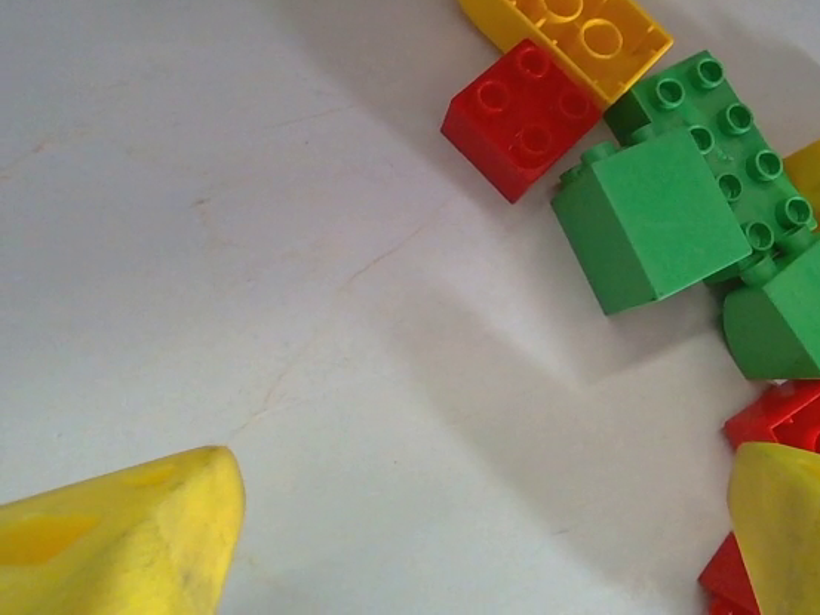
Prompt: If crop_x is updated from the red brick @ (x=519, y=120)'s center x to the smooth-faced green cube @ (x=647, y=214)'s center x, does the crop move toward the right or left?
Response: Right

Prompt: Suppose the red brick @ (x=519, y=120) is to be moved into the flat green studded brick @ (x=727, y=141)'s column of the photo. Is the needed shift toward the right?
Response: Yes

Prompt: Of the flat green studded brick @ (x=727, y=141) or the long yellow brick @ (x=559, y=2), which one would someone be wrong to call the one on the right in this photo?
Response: The long yellow brick

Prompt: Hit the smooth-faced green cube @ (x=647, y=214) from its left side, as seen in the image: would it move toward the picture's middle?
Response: No

